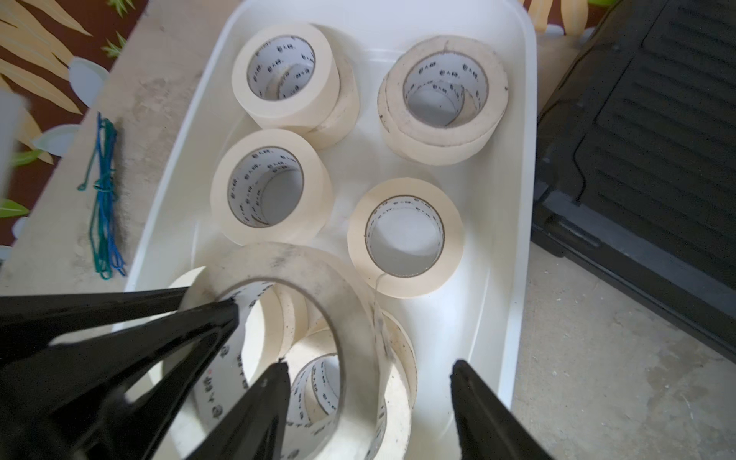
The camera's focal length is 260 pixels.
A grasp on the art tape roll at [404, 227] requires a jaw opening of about 11.6 centimetres.
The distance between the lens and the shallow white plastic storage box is 26.1 centimetres.
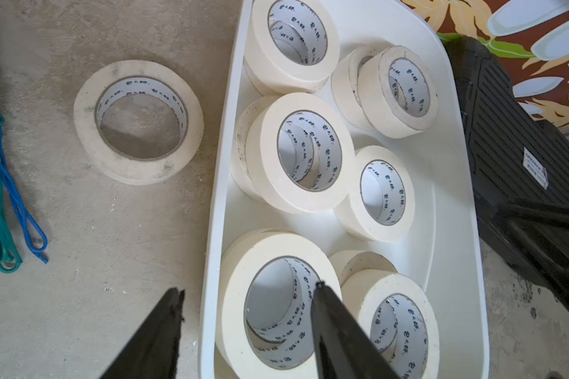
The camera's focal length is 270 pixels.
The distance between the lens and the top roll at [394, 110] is 34.5 centimetres.
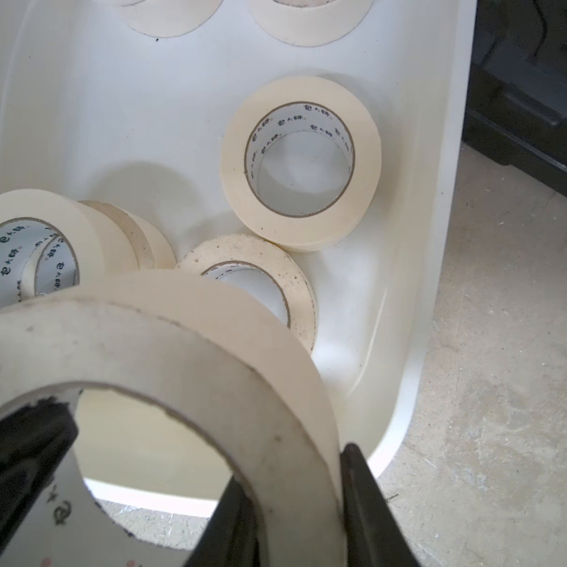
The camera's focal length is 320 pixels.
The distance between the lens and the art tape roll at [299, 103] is 23.3 centimetres.
